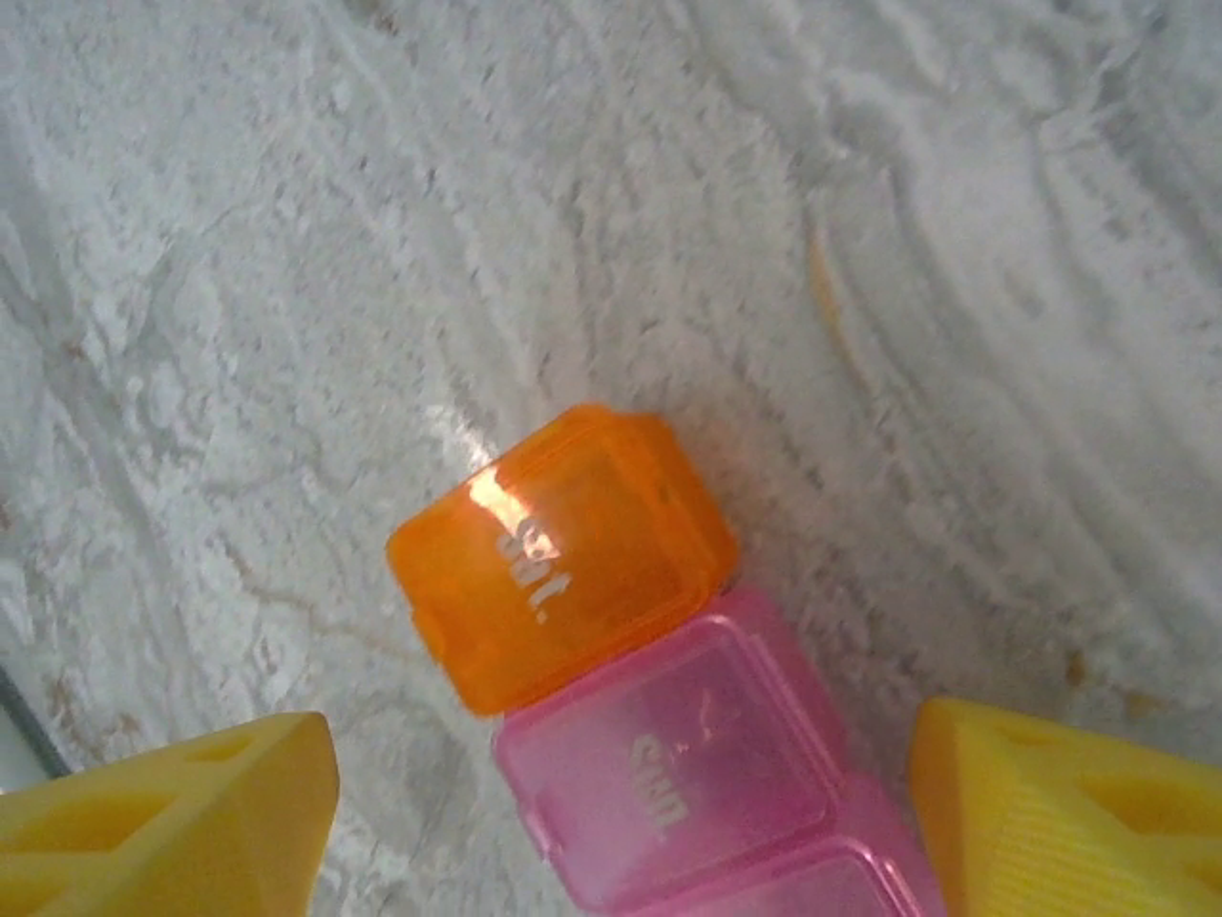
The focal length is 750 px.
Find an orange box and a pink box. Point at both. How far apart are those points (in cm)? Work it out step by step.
Orange box: pixel (587, 543), depth ≈ 9.1 cm
Pink box: pixel (680, 784), depth ≈ 9.1 cm
Gap across the image ≈ 3.2 cm
Depth gap = 9.1 - 9.1 = 0.0 cm
Distance = √(gap across the image² + depth gap²) = √(3.2² + 0.0²) = 3.2 cm
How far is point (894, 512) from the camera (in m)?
0.100
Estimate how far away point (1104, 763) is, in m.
0.073
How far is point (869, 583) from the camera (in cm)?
10.2
